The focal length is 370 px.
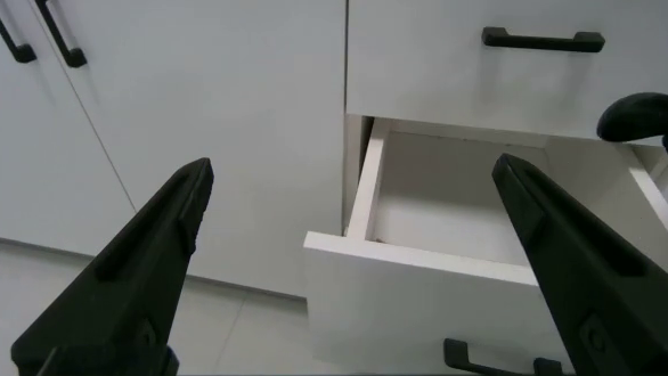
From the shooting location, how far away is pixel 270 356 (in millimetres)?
736

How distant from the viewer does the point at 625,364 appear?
73 millimetres

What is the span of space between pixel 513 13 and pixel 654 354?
36.8 cm

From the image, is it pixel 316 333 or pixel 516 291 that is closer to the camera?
pixel 516 291

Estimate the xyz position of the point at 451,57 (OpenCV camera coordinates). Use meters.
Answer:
(0.123, -0.137, 0.394)

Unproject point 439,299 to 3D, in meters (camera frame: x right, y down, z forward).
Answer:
(0.090, 0.096, 0.321)

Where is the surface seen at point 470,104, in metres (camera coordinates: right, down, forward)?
(0.153, -0.094, 0.423)

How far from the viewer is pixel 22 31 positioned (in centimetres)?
47.6

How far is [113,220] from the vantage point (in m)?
0.706

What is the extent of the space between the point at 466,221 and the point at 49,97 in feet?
2.118

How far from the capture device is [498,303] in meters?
0.307

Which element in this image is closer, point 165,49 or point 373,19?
point 373,19

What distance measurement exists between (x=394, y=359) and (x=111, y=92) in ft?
1.651

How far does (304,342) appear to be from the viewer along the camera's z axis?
0.755 metres

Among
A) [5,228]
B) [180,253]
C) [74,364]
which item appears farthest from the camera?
[5,228]

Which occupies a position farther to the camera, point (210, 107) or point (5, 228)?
point (5, 228)

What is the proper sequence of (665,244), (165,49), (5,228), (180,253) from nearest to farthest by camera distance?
(180,253), (665,244), (165,49), (5,228)

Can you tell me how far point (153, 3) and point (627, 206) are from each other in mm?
594

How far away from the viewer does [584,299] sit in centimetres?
8.6

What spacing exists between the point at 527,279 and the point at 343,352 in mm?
221

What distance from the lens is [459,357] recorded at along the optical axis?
345mm

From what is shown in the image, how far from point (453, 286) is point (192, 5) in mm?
394

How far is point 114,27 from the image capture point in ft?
1.456
